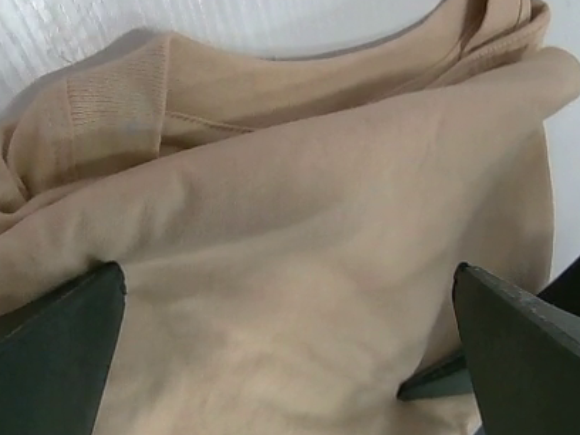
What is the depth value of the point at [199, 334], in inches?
Around 6.9 in.
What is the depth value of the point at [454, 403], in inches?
Around 11.2 in.
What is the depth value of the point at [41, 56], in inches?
Around 5.1 in.
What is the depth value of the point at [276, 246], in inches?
Around 7.2 in.
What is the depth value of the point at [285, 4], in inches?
Around 6.9 in.
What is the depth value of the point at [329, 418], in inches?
Around 9.4 in.
